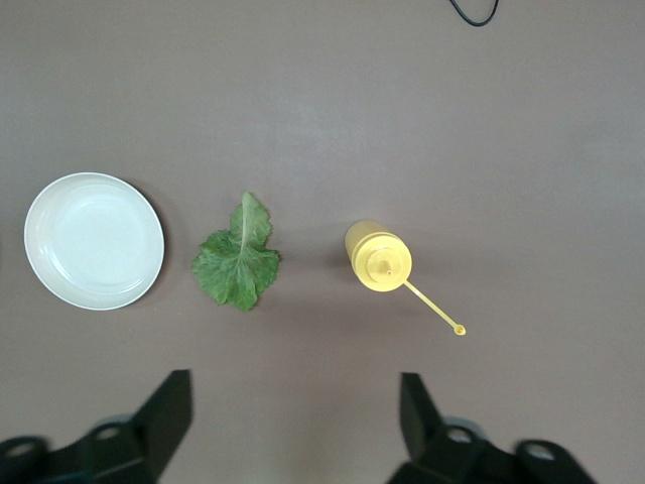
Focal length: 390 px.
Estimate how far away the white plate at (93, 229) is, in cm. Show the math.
Actual size ≈ 19.9 cm
Opposite edges: (43, 190), (145, 292)
Apparent size = √((145 - 43)² + (292 - 190)²) = 144 px
Distance from the camera = focal length × actual size / apparent size = 390 × 19.9 / 144 = 53.9 cm
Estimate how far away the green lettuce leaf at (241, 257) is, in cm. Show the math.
Actual size ≈ 14.0 cm
Opposite edges: (210, 296), (270, 223)
Apparent size = √((270 - 210)² + (296 - 223)²) = 94 px
Distance from the camera = focal length × actual size / apparent size = 390 × 14.0 / 94 = 58.1 cm
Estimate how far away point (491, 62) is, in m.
0.54
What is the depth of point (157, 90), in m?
0.54
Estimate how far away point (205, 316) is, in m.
0.59
